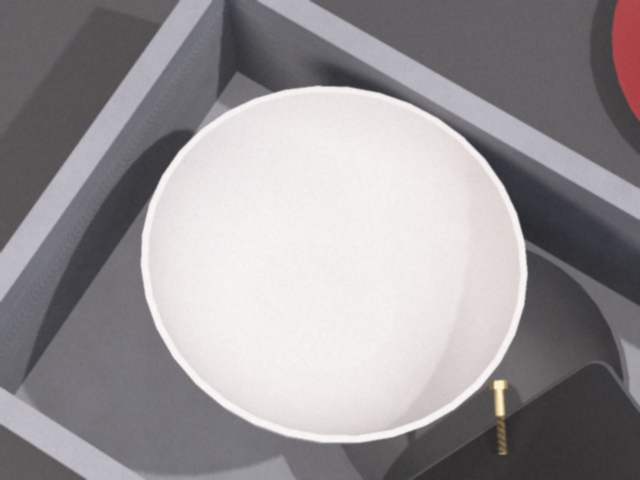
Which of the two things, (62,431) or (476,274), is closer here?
(62,431)

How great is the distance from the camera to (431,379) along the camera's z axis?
0.68 metres

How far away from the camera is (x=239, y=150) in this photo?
0.70m

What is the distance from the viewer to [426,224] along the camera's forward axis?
72.3 centimetres

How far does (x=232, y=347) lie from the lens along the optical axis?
2.282 feet

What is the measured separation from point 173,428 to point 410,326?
14.7 cm

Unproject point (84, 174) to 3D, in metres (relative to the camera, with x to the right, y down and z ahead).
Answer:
(-0.116, -0.032, 0.673)

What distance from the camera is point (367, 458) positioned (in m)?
0.72

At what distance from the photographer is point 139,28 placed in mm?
825

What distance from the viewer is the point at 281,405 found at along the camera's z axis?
677 mm

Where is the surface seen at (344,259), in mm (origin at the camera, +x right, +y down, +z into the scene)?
(13, 10, 729)

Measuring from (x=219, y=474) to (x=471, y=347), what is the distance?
0.17 meters

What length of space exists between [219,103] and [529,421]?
26.9cm

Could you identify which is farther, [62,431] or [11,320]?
[11,320]

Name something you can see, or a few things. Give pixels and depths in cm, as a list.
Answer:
- bolt (499, 411): 67.9 cm

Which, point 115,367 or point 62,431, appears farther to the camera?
point 115,367

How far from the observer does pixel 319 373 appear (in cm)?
70.1

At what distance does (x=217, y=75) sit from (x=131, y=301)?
13.8 centimetres
